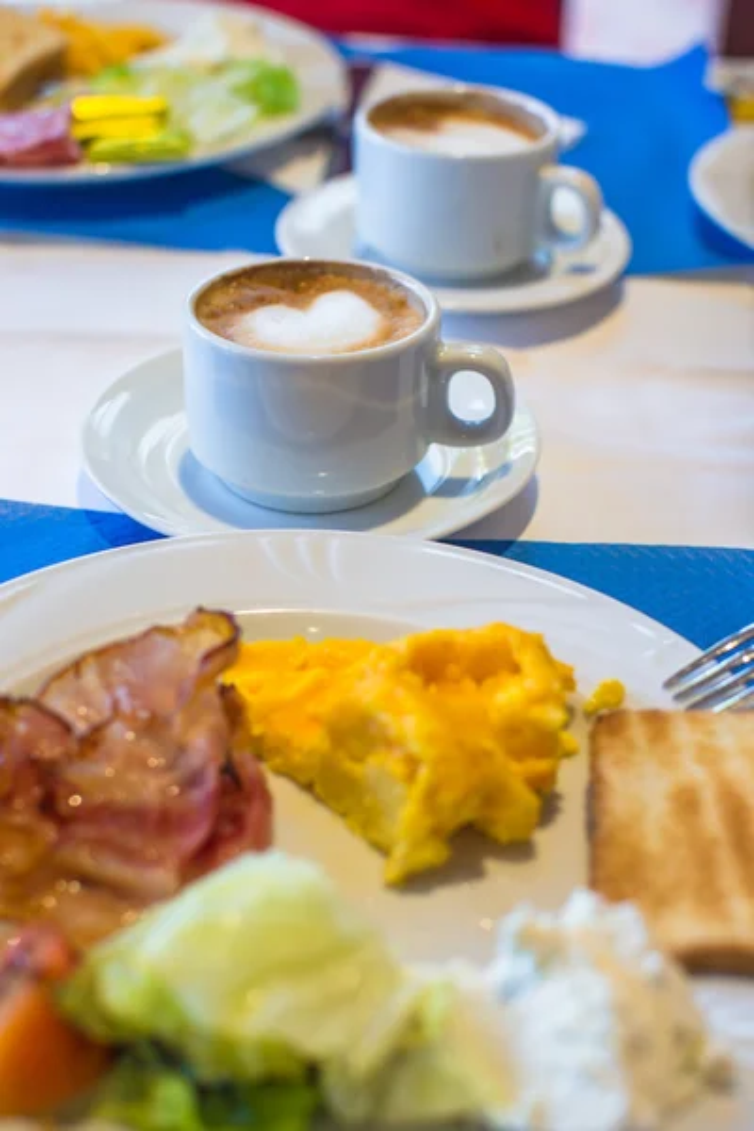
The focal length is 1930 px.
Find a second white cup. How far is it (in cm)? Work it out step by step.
Pixel: (464, 181)
Edge pixels: (355, 174), (600, 193)
Span in the image = √((600 − 355)² + (193 − 174)²) = 246 px
Real span ≈ 10.1 cm
Depth = focal length × real span ÷ span in the image = 1930 × 10.1 ÷ 246 = 79.2 cm
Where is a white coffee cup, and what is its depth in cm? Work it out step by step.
Pixel: (330, 408)
Edge pixels: (191, 419), (511, 389)
Span in the image = √((511 − 191)² + (419 − 389)²) = 321 px
Real span ≈ 10.6 cm
Depth = focal length × real span ÷ span in the image = 1930 × 10.6 ÷ 321 = 63.7 cm
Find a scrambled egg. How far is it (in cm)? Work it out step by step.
Pixel: (415, 734)
Edge pixels: (249, 711), (573, 753)
Span in the image = √((573 − 249)² + (753 − 711)²) = 327 px
Real span ≈ 9.1 cm
Depth = focal length × real span ÷ span in the image = 1930 × 9.1 ÷ 327 = 53.7 cm
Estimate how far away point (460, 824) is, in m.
0.525
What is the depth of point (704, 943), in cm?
48.4
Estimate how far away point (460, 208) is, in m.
0.785
